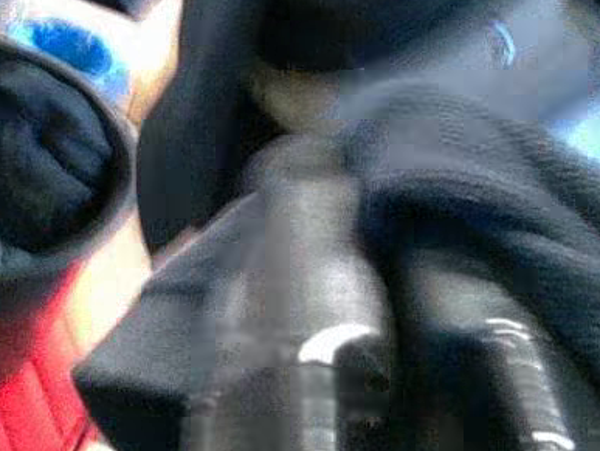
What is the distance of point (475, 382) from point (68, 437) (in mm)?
635

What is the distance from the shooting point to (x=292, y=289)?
0.061 m

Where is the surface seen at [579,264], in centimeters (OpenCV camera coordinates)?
(2.8, 0.4, 6.4)

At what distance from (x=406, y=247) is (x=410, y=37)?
19.3cm

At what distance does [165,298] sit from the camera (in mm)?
84

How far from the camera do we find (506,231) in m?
0.065

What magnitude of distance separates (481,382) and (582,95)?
6.77 inches

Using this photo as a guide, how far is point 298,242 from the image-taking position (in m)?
0.065

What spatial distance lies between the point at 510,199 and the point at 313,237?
21mm

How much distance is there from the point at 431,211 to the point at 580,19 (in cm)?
16.7

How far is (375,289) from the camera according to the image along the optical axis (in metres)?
0.063

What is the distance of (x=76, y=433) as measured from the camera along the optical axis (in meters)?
0.622

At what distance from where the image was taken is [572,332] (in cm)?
6.2

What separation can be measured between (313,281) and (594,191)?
0.119 ft

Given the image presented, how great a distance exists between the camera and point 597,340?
0.062 m

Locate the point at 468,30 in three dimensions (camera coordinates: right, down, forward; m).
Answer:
(0.063, -0.073, 0.230)

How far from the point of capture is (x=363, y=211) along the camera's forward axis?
7.0cm

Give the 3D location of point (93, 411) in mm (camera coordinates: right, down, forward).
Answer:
(-27, 24, 83)
